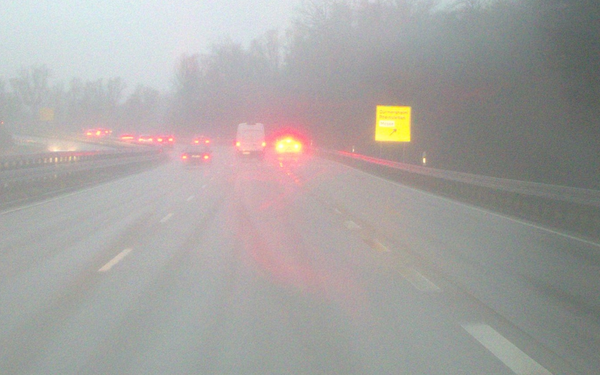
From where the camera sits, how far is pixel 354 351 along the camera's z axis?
37.8ft

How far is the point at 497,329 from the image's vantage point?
12804 mm

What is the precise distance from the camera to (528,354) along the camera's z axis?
37.2ft

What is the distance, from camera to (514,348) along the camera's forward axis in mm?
11881

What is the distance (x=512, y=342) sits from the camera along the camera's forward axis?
1214cm

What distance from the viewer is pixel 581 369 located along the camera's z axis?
10.7 meters

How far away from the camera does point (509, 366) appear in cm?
1080

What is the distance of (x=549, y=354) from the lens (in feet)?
37.7
